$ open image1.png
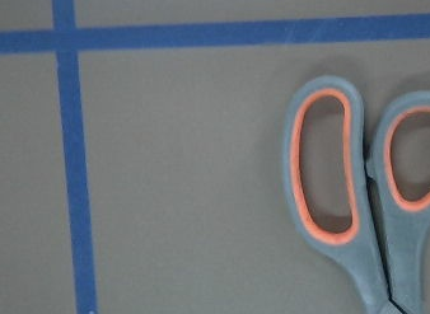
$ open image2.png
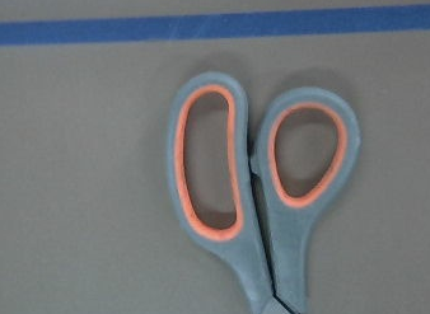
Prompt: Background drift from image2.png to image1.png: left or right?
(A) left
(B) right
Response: B

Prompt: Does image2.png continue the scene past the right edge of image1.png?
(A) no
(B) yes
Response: B

